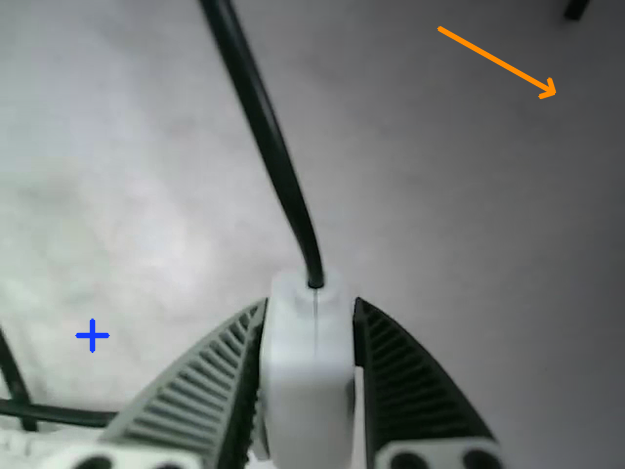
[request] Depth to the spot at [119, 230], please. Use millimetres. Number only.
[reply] 131
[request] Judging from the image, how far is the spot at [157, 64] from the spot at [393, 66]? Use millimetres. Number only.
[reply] 58
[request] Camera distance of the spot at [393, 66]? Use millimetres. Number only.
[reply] 109
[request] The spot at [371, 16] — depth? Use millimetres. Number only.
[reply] 104
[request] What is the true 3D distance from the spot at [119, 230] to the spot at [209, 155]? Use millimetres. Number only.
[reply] 37
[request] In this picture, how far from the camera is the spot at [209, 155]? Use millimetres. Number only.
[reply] 120
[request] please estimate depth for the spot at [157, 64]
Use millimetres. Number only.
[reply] 110
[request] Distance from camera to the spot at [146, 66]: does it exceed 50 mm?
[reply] yes
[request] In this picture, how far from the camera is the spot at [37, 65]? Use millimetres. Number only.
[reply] 111
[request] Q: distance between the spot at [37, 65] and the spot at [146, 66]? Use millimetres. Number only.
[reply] 28
